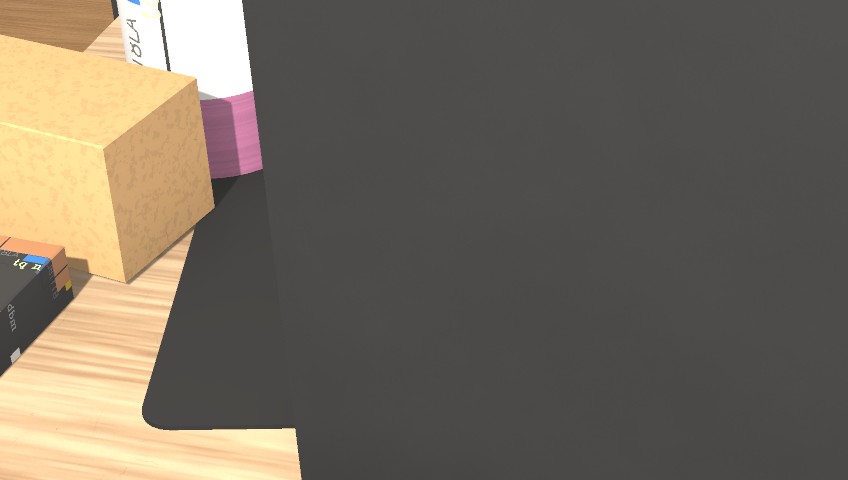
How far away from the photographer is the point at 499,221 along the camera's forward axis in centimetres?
65.5

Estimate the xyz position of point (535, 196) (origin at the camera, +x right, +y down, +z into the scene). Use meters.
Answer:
(0.034, -0.013, 0.645)

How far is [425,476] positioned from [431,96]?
0.492 feet

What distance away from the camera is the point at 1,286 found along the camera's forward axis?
83.6 centimetres

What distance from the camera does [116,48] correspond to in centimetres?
107.0

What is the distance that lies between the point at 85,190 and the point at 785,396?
334 mm

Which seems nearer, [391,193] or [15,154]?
[391,193]

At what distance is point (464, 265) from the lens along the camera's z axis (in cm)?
67.0

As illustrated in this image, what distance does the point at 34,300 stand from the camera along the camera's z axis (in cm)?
84.5

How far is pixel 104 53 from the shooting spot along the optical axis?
106.6 centimetres

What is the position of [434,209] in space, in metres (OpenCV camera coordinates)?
(0.003, -0.010, 0.663)

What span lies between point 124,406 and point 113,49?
0.309m

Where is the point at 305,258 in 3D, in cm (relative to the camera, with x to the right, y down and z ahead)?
(-3.9, 0.6, 69.4)

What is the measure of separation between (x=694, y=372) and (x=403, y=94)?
4.92 inches

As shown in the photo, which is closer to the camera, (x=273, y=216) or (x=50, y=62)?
(x=273, y=216)

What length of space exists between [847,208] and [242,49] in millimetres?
379

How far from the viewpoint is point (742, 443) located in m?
0.665

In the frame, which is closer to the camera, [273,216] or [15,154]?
[273,216]

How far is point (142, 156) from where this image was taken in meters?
0.869

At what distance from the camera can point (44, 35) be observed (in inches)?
99.65

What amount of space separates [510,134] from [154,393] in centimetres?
23.5
